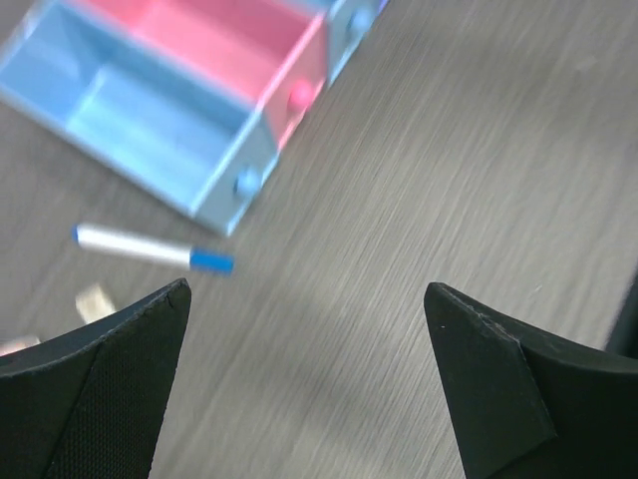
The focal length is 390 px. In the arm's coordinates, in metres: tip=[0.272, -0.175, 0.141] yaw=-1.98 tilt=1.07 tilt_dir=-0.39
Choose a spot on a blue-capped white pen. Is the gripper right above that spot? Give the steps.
Blue-capped white pen: pixel (92, 237)
Spot straight below the gripper: (321, 302)
Offset right in the image ≈ -0.167 m
Offset up in the image ≈ 0.049 m
Image right, in the arm's axes = (cos(yaw), sin(yaw)) = (cos(-1.98), sin(-1.98)) = (-0.398, -0.917)
Image up, in the arm's axes = (-sin(yaw), cos(yaw)) = (0.917, -0.398)
Move = offset right × image right + offset up × image up = -0.167 × (-0.398, -0.917) + 0.049 × (0.917, -0.398) = (0.111, 0.134) m
Goal = tip + move = (0.272, -0.175) + (0.111, 0.134) = (0.383, -0.041) m
Length of the move = √(0.111² + 0.134²) = 0.174 m
Lined up (within 0.02 m)? 0.174 ≥ 0.02, so no
